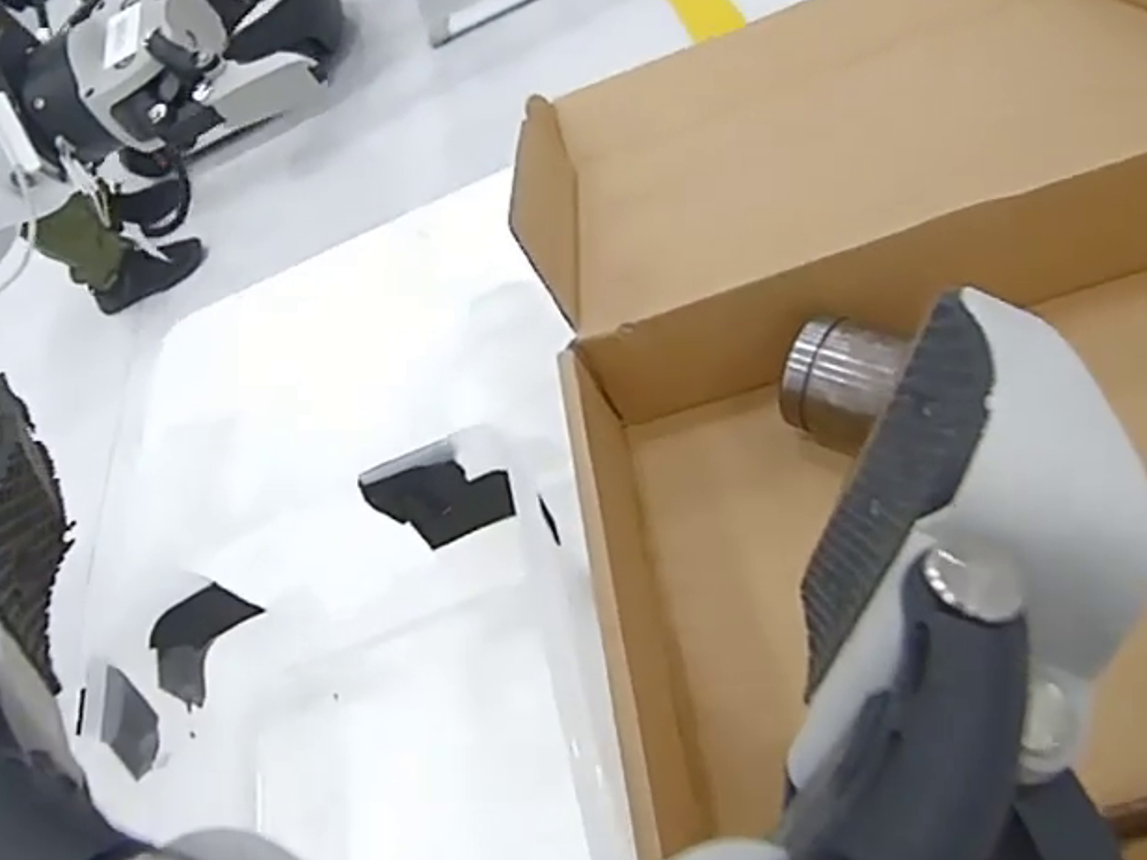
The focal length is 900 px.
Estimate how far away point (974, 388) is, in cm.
9.0
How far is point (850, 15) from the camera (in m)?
0.530
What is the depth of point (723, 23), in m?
1.556
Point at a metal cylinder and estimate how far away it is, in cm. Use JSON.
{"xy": [838, 378], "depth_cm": 34.6}
